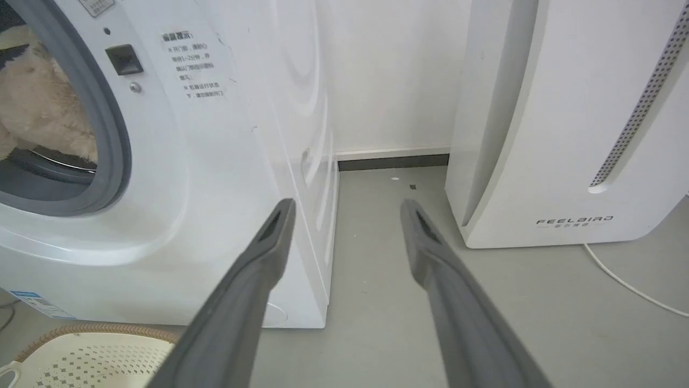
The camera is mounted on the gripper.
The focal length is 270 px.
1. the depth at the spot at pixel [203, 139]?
The depth at the spot at pixel [203, 139] is 0.229 m.
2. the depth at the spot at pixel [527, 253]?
The depth at the spot at pixel [527, 253] is 0.576 m.
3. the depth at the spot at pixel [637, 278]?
The depth at the spot at pixel [637, 278] is 0.496 m.
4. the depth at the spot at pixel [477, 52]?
The depth at the spot at pixel [477, 52] is 0.435 m.
